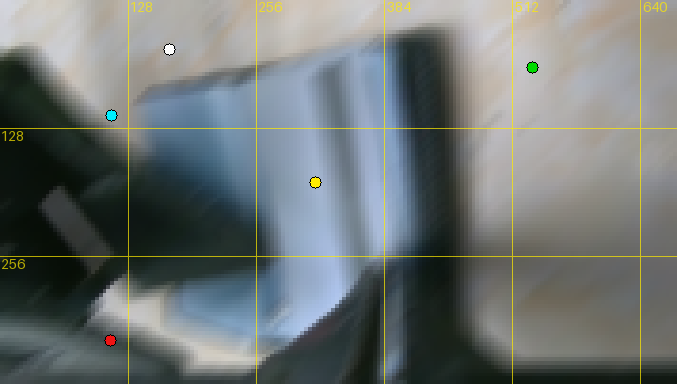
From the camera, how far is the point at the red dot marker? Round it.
Its depth is about 6 inches.
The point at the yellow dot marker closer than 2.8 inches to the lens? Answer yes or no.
no
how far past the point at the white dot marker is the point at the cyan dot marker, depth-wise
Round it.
Just about 2 inches.
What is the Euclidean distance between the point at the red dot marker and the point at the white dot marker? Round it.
Close to 5 inches.
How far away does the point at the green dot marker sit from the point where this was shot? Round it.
5 inches.
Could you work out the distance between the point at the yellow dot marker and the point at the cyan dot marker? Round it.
That's roughly 6 inches.
